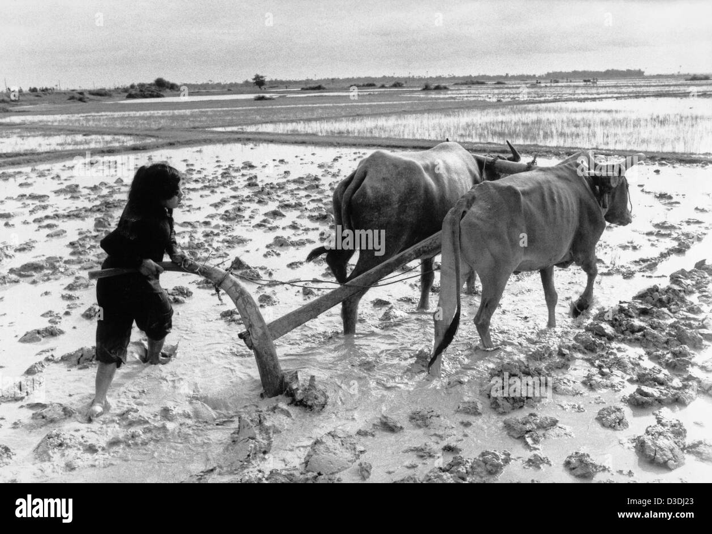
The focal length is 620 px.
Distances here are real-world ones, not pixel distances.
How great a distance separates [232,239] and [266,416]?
3732mm

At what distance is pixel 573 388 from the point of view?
153 inches

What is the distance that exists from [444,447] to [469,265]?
1353mm

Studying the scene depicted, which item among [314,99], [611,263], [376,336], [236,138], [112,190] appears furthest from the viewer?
[314,99]

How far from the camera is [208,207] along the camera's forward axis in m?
8.57

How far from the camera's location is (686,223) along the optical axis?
742cm

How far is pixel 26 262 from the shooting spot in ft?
20.8

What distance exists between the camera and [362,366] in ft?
14.0

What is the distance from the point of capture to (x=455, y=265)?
3904 millimetres

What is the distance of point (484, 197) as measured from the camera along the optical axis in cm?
404

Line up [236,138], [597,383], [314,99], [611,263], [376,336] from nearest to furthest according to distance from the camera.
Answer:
[597,383] → [376,336] → [611,263] → [236,138] → [314,99]

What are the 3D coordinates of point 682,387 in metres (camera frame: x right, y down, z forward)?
(2.01, 0.74, 3.79)

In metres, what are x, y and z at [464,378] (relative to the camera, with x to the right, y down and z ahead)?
(0.71, 0.73, 4.06)

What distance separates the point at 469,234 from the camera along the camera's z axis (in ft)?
13.0

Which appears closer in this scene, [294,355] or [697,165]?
[294,355]

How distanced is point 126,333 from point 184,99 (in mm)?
36489

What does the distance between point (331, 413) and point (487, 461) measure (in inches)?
40.2

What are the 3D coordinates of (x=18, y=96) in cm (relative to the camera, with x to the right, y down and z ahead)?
(-2169, -1095, 3954)

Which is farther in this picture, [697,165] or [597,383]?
[697,165]

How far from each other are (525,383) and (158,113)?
24.7 metres

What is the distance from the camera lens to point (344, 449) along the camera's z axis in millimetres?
3252

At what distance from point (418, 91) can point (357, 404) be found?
4048 cm
